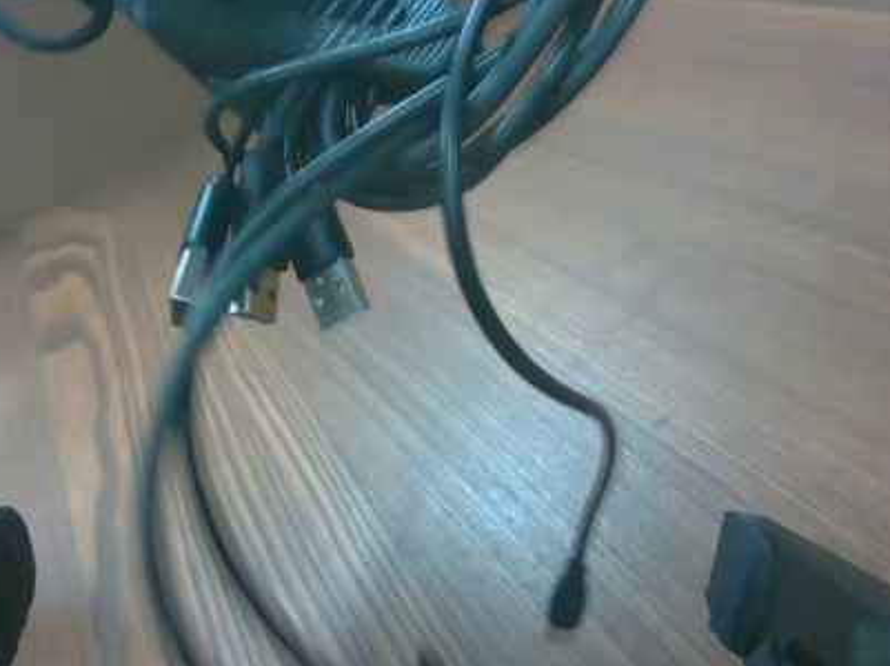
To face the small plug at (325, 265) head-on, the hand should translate 1.3 cm to the left and 1.1 cm up.
